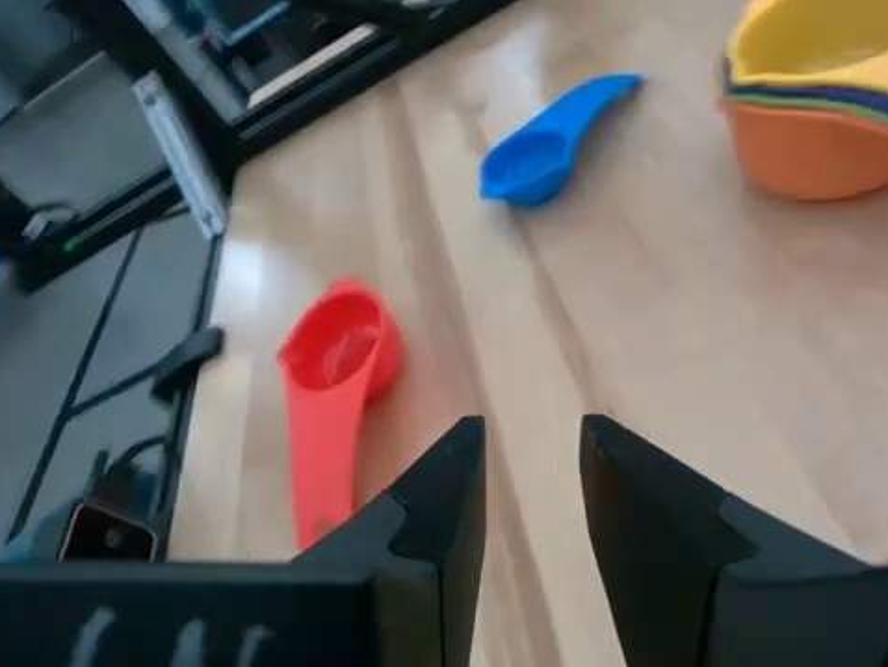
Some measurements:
Give the distance from the end effector fingertips to the dark blue cup. [cm] Leave out the unit.
26.2
